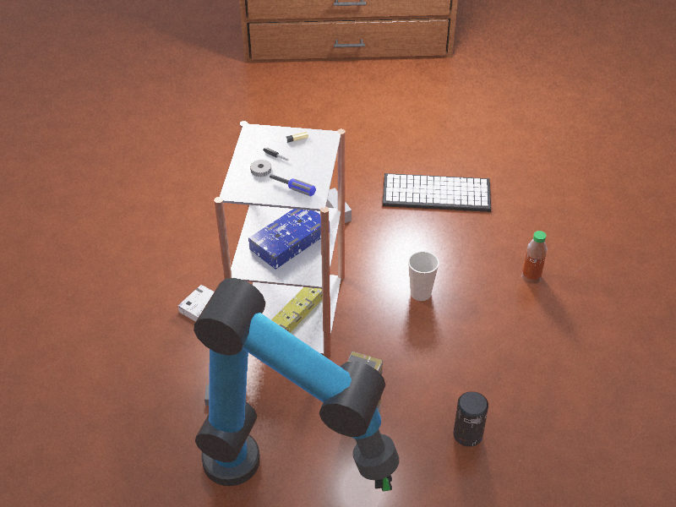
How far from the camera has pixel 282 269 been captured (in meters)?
2.16

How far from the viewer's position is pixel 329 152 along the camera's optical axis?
2.08 meters

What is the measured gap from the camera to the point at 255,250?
218.4cm

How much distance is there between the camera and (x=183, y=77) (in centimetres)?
310.5

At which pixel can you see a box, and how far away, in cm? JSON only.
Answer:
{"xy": [286, 237], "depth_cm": 217.9}

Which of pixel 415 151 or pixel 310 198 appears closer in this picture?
pixel 310 198

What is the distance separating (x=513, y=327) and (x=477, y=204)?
0.43 m

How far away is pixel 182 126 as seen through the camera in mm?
2923

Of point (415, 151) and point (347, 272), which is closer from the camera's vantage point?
point (347, 272)

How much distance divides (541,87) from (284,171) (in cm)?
132.4

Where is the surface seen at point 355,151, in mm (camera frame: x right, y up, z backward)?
(51, 303, -2835)

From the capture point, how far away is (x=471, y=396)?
6.753 ft

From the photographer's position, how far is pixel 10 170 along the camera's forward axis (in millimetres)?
2780

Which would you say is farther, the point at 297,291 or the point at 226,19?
the point at 226,19

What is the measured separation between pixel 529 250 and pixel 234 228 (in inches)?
31.25

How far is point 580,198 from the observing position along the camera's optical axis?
8.817 ft

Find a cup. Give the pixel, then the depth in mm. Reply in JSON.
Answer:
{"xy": [422, 274], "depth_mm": 2331}

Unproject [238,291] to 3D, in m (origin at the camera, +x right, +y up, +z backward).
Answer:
(-0.177, -0.067, -1.699)

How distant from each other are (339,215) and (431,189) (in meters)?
0.49
